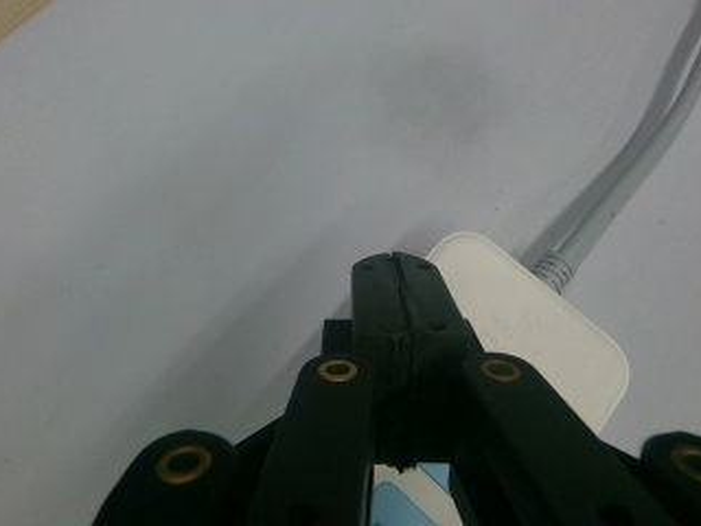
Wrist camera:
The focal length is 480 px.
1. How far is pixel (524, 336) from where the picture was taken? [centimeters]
About 14.4 cm from the camera.
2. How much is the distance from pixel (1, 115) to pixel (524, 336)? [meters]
The distance is about 0.214 m.
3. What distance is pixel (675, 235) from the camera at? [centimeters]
Looks like 18.9 cm.
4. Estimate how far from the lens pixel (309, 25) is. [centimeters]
Approximately 21.0 cm.
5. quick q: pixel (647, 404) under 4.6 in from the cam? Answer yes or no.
No.
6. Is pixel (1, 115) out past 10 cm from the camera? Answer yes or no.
Yes.
